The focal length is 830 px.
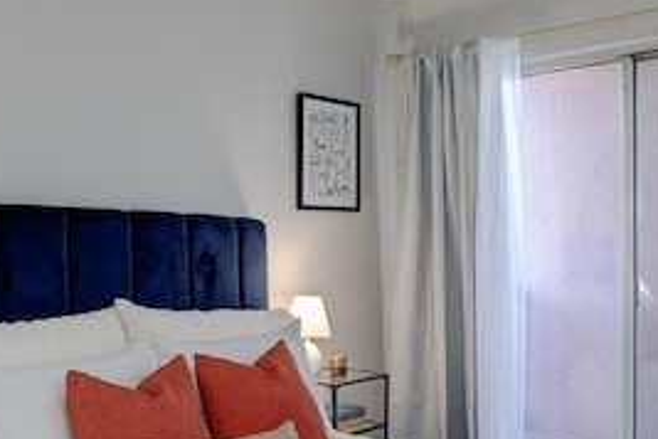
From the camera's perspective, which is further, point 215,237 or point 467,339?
point 467,339

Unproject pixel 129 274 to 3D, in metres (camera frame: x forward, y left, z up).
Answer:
(2.88, 0.71, -0.20)

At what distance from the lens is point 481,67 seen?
3.84 meters

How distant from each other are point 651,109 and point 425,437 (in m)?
1.77

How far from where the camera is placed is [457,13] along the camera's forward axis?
4098 millimetres

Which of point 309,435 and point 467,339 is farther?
point 467,339

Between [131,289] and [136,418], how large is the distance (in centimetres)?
93

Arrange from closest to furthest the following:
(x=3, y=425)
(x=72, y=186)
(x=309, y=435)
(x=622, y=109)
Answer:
(x=3, y=425), (x=309, y=435), (x=72, y=186), (x=622, y=109)

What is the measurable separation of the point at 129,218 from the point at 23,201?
0.37 metres

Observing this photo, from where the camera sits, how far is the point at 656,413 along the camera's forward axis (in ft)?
11.7

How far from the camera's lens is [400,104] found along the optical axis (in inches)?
166

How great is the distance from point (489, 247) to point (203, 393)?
1851mm

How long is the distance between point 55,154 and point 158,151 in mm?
451

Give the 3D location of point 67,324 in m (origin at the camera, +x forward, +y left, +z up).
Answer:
(2.45, 0.79, -0.32)

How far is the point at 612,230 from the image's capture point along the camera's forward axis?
3714 mm

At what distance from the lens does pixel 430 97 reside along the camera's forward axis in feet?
13.2

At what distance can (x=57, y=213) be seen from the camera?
2.71m

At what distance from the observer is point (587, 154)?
381 cm

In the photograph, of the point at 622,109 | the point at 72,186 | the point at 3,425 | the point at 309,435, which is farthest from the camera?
the point at 622,109

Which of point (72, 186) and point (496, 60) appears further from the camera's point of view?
point (496, 60)

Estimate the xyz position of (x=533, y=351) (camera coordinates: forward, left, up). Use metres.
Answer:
(3.91, -0.95, -0.63)

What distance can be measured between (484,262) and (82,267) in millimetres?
1854

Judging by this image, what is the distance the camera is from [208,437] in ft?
7.02
